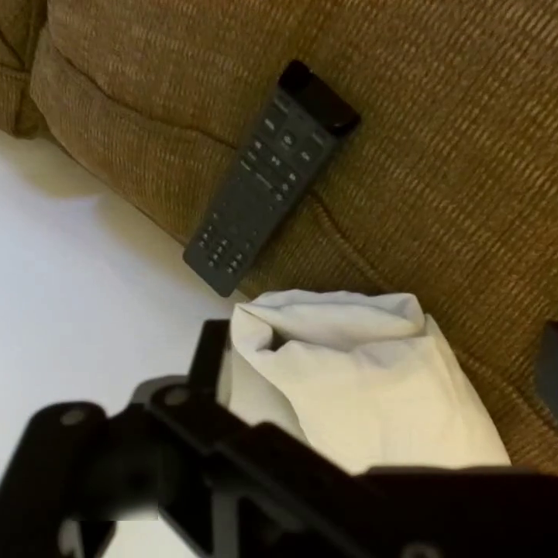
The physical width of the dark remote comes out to 4 centimeters.
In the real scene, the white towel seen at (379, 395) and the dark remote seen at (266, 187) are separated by 13 centimeters, point to point.
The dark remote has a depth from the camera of 32 centimeters.
